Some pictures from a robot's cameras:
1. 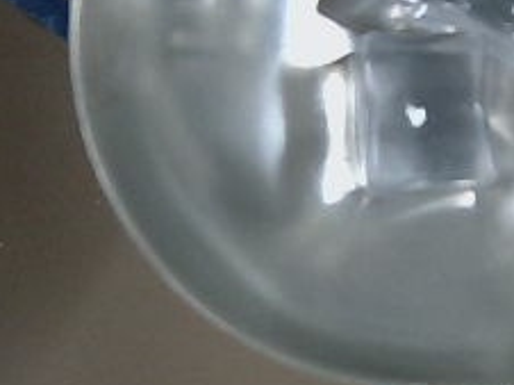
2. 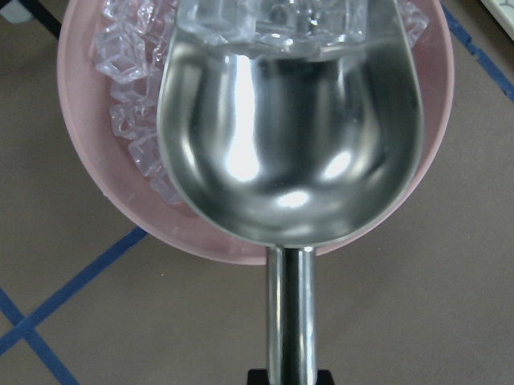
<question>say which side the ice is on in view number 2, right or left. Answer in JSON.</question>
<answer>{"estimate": "left"}</answer>
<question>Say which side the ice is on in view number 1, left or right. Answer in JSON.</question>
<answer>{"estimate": "right"}</answer>
